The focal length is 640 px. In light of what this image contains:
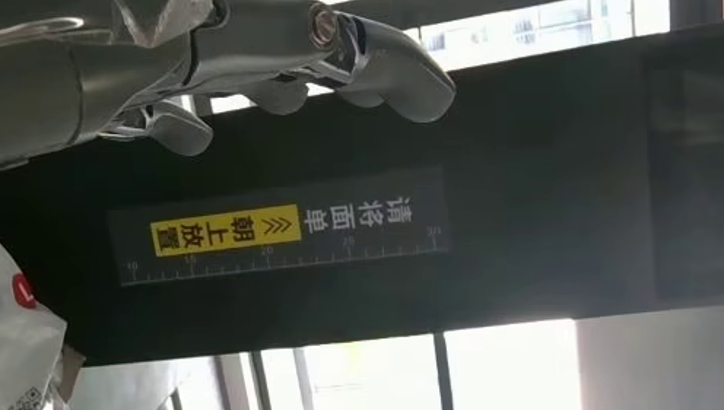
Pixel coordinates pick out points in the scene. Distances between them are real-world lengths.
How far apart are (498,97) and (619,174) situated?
78 millimetres

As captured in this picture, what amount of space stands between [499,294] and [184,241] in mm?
194

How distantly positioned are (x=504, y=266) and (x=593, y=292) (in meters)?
0.051

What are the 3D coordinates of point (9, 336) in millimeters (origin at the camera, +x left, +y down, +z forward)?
(174, 64, 289)

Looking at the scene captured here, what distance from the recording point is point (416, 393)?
2097 millimetres

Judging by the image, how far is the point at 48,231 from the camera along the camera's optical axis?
15.42 inches

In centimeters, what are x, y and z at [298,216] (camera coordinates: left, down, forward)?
(3.9, 0.7, 38.2)

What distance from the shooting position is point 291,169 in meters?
0.378

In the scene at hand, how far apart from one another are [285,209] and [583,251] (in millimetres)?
172

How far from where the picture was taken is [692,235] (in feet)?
1.202

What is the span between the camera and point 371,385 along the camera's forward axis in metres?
2.106

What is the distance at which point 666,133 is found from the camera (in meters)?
0.361

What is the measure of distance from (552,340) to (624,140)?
1.798m

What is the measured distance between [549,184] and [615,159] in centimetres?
3.6

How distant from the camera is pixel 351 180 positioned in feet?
1.235

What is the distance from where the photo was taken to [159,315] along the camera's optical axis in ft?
1.300

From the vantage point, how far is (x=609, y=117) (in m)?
0.361

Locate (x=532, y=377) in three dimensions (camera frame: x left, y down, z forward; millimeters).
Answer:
(-539, 555, 2064)
